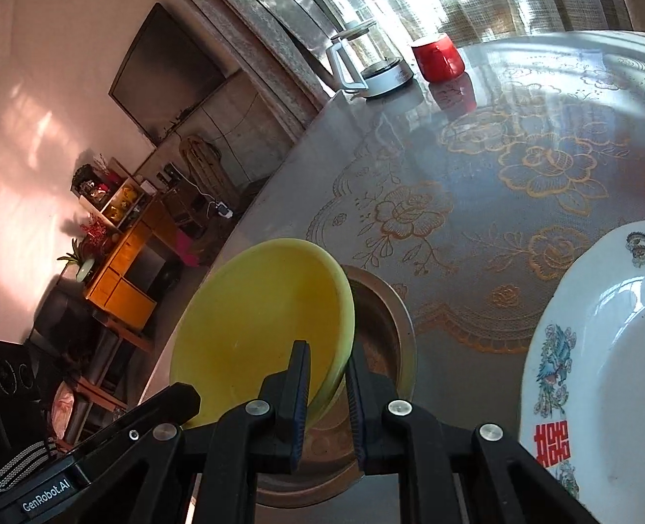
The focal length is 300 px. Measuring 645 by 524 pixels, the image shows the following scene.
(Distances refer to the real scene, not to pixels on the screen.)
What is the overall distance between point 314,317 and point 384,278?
12.5 cm

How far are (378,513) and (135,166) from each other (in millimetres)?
2944

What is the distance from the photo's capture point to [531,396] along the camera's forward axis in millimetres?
98

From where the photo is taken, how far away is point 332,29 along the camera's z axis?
2.725 ft

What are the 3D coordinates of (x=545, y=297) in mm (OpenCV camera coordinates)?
(153, 24, 165)

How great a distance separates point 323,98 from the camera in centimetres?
98.9

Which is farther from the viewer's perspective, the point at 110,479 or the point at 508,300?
the point at 508,300

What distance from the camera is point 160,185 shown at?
7.586ft

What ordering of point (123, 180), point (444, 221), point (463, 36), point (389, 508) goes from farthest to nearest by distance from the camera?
point (123, 180) → point (463, 36) → point (444, 221) → point (389, 508)

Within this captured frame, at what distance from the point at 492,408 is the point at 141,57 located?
1992 mm

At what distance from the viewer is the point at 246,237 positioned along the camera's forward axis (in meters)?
0.479

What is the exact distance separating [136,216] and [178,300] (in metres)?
0.891

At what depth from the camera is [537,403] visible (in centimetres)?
9.5

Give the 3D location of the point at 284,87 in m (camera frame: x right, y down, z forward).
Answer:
(-0.156, -0.720, 1.096)

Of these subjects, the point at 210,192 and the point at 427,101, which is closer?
the point at 427,101

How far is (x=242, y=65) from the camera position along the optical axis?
103.6 cm

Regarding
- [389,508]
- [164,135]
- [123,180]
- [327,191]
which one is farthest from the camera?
[123,180]

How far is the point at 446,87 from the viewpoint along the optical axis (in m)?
0.447

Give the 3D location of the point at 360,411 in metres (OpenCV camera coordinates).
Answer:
(0.011, 0.042, 0.077)

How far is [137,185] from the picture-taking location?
8.288 feet

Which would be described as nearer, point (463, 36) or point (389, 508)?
point (389, 508)

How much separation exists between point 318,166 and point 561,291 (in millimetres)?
441

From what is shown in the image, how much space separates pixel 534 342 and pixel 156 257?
3.277 meters
